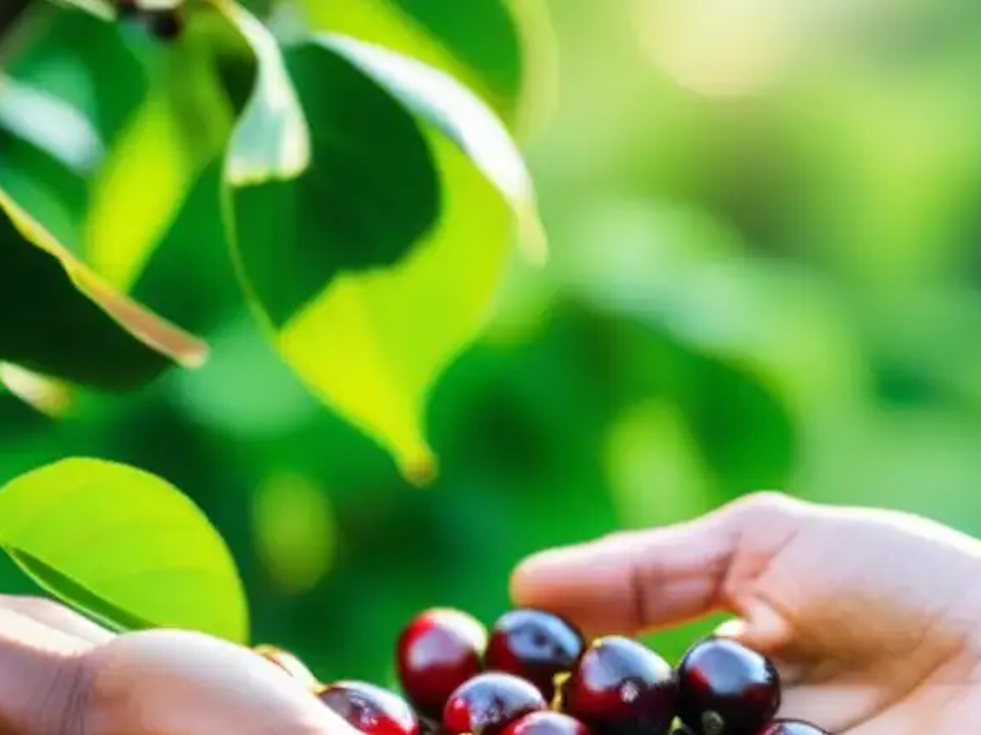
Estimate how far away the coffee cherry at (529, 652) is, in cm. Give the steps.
Edges: (492, 626), (575, 663)
Real size: about 1.9 cm
Apparent size = sqrt((575 - 492)^2 + (663 - 626)^2) = 91 px
Focal length: about 4750 px
Distance = focal length * real size / apparent size = 4750 * 1.9 / 91 = 99.2 cm
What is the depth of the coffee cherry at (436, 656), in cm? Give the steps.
Edges: (437, 608), (437, 718)
Real size: about 2.3 cm
Apparent size = 718 - 608 = 110 px
Distance = focal length * real size / apparent size = 4750 * 2.3 / 110 = 99.3 cm
